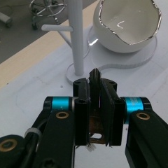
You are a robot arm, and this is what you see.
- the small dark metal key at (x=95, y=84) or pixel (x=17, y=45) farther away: pixel (x=17, y=45)
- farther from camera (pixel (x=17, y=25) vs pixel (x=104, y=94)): pixel (x=17, y=25)
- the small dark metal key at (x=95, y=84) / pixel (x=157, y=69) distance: 27.6 cm
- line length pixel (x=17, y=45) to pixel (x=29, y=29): 19.9 cm
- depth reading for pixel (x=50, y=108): 8.3 cm
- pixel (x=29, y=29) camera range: 135.5 cm
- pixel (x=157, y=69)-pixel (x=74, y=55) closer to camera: pixel (x=74, y=55)
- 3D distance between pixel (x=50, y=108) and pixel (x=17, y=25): 153.6 cm
